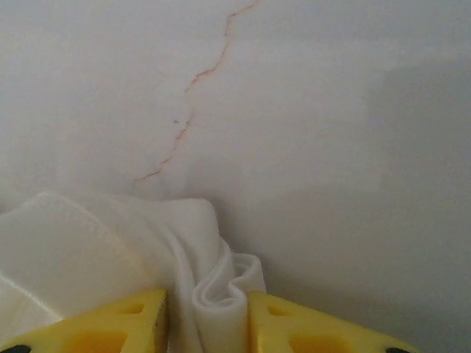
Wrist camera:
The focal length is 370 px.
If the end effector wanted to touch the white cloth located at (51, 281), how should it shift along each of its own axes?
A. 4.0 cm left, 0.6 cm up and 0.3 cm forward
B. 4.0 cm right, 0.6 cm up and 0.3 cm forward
A
